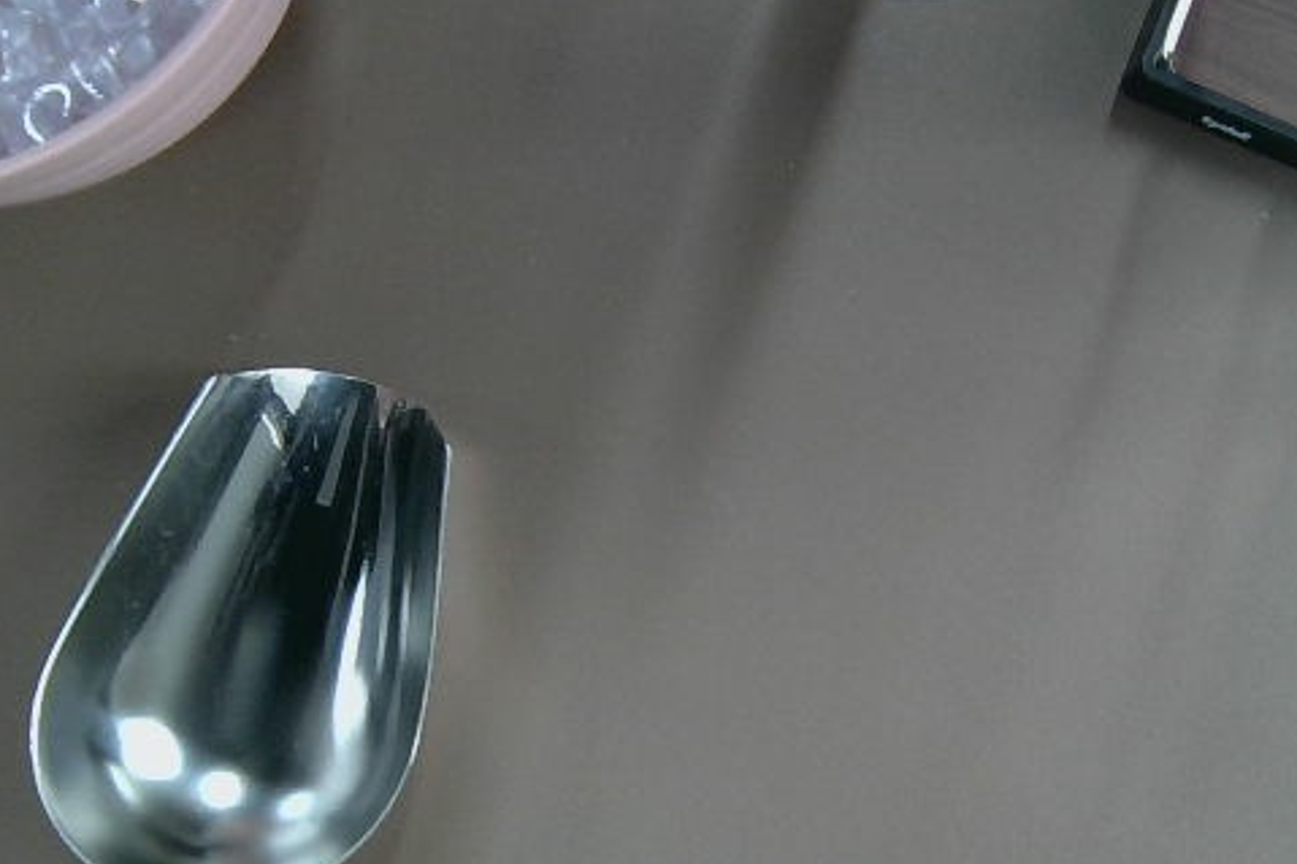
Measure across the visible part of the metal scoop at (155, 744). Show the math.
Physical span ~ 9.0 cm
Endpoints: (38, 679), (351, 853)
Span in the image = sqrt((351 - 38)**2 + (853 - 679)**2) = 358 px
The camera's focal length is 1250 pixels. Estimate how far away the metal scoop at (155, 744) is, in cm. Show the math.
Depth = focal length * physical span / span in the image = 1250 * 9.0 / 358 = 31.4 cm
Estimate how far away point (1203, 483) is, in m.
0.38
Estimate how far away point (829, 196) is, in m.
0.38
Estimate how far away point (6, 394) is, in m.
0.36
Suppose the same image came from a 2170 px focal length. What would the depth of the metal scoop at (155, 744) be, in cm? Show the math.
Depth = focal length * physical span / span in the image = 2170 * 9.0 / 358 = 54.6 cm
